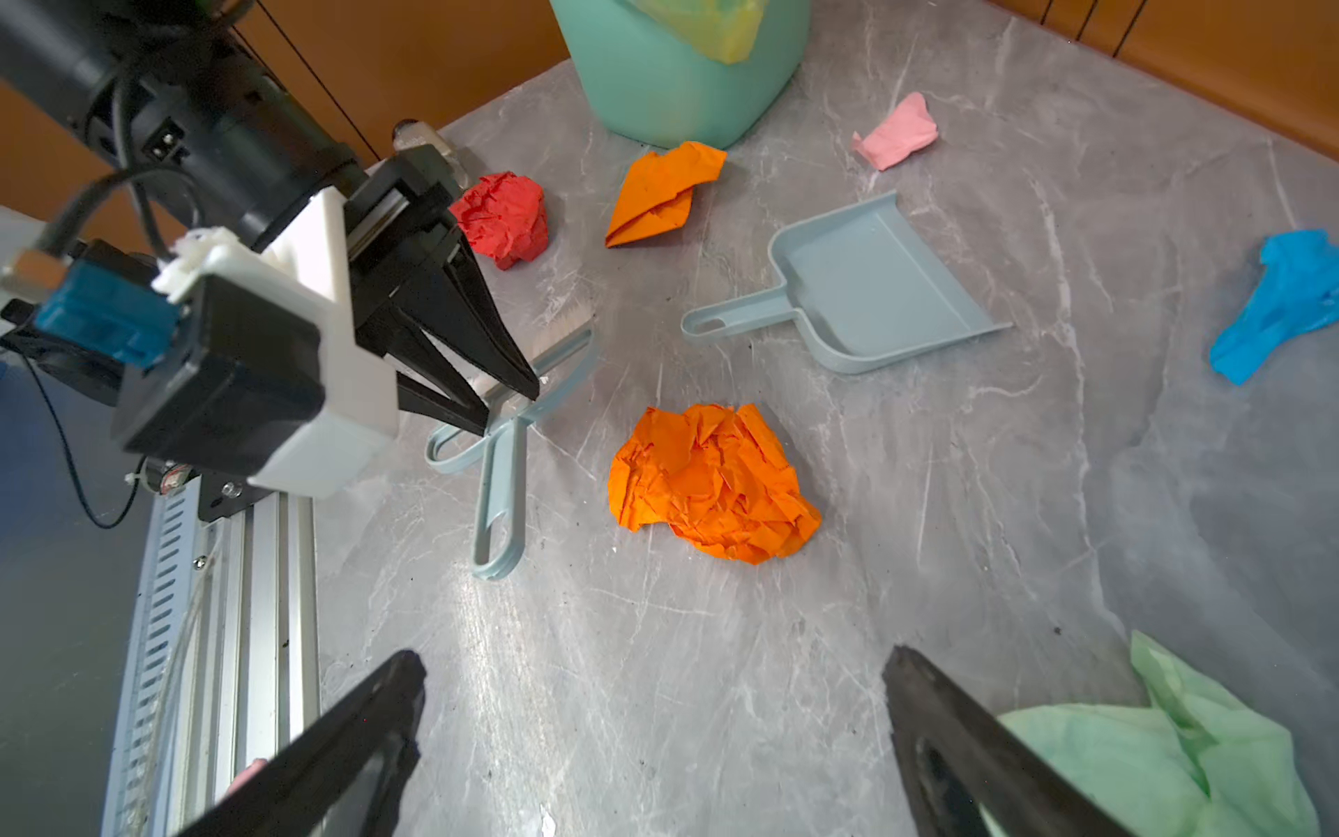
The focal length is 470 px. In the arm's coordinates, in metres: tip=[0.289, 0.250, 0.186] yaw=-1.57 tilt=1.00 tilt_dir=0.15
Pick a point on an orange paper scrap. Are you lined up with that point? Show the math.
Orange paper scrap: pixel (699, 475)
Going straight down, the gripper lands at: (721, 682)
Error right in the image ≈ -0.004 m
Error up in the image ≈ 0.100 m
Image right, in the arm's axes = (cos(yaw), sin(yaw)) = (cos(-1.57), sin(-1.57)) = (0.001, -1.000)
Image up, in the arm's axes = (-sin(yaw), cos(yaw)) = (1.000, 0.001)
Move = error right × image right + error up × image up = -0.004 × (0.001, -1.000) + 0.100 × (1.000, 0.001) = (0.100, 0.004) m
Target = tip + move = (0.289, 0.250) + (0.100, 0.004) = (0.389, 0.254) m
Length of the move = √(0.100² + 0.004²) = 0.100 m
Lined up (within 0.02 m)? 0.100 ≥ 0.02, so no
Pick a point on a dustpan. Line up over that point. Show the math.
Dustpan: pixel (876, 303)
Going straight down, the gripper lands at: (721, 682)
Error right in the image ≈ 0.121 m
Error up in the image ≈ 0.209 m
Image right, in the arm's axes = (cos(yaw), sin(yaw)) = (cos(-1.57), sin(-1.57)) = (0.001, -1.000)
Image up, in the arm's axes = (-sin(yaw), cos(yaw)) = (1.000, 0.001)
Move = error right × image right + error up × image up = 0.121 × (0.001, -1.000) + 0.209 × (1.000, 0.001) = (0.209, -0.121) m
Target = tip + move = (0.289, 0.250) + (0.209, -0.121) = (0.498, 0.129) m
Length of the move = √(0.209² + (-0.121)²) = 0.241 m
Lined up to begin with (within 0.02 m)? 0.241 ≥ 0.02, so no
